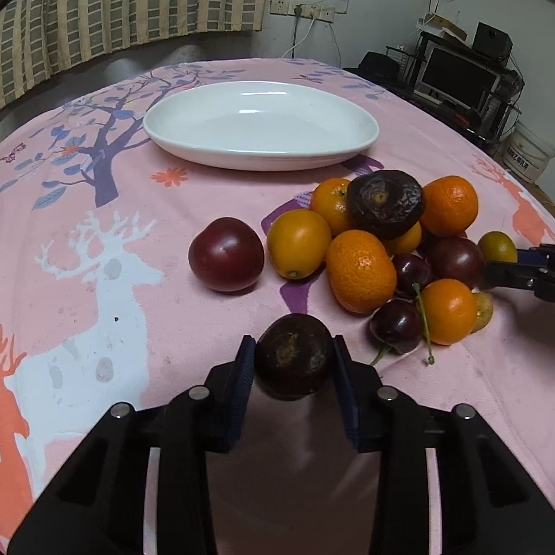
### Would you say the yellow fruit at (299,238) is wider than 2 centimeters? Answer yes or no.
Yes.

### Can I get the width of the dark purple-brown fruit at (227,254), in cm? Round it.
4 centimeters.

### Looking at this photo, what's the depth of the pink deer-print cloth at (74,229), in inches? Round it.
6 inches.

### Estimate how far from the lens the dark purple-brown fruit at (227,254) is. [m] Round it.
0.12 meters.

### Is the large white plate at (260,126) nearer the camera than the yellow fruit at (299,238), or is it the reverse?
The yellow fruit.

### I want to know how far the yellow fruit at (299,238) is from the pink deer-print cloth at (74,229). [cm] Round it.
18 centimeters.

